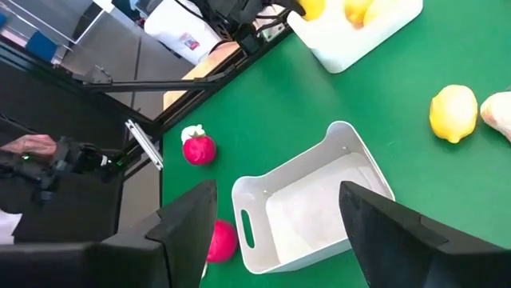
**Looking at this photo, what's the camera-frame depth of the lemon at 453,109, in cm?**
29.4 cm.

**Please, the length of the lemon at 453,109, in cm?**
6.7 cm.

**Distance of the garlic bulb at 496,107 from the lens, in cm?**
27.3 cm.

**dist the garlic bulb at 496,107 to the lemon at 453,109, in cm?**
3.6 cm.

